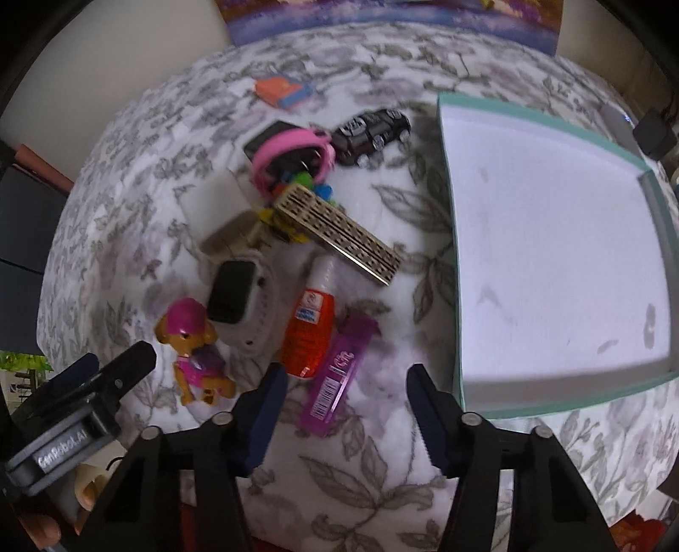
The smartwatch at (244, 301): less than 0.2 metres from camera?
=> yes
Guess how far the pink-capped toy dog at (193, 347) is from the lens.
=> 0.160 metres from the camera.
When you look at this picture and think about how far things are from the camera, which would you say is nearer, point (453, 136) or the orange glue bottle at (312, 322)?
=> The orange glue bottle at (312, 322) is closer to the camera.
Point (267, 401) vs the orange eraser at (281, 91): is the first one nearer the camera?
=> yes
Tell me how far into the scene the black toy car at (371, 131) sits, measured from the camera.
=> It's roughly 0.162 metres from the lens.
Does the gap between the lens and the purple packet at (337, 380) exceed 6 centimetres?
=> yes
